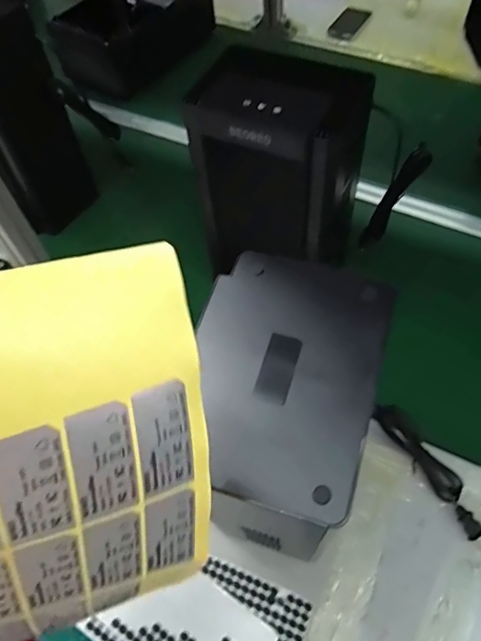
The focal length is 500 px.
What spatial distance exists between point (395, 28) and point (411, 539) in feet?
3.81

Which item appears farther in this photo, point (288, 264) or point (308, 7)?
point (308, 7)

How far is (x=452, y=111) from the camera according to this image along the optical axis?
104.1cm

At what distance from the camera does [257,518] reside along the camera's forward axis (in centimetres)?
63.9

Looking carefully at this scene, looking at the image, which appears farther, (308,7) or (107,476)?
(308,7)

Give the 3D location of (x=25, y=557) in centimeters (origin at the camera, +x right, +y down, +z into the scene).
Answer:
(-8.6, 9.5, 20.1)

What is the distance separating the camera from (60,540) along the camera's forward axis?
204 millimetres

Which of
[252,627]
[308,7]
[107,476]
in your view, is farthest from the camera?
[308,7]

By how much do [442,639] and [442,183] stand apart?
79.8 cm

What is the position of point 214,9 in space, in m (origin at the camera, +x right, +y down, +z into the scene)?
(-0.065, -0.777, 1.249)

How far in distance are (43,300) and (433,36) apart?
1295mm

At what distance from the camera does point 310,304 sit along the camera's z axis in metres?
0.39

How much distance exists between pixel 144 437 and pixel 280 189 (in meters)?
0.51

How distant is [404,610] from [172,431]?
52.0 cm

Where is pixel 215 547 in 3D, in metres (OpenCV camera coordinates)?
(-0.031, 0.285, 0.624)

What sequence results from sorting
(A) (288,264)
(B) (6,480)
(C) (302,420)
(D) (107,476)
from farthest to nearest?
1. (A) (288,264)
2. (C) (302,420)
3. (D) (107,476)
4. (B) (6,480)

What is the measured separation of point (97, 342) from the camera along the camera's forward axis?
195mm

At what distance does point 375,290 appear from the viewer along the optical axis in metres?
0.40

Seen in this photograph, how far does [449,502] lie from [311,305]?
387 mm

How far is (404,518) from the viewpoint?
625mm

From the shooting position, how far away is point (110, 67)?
108.0 centimetres

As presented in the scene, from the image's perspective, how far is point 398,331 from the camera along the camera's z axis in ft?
3.25

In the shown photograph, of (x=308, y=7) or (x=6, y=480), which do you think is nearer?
(x=6, y=480)
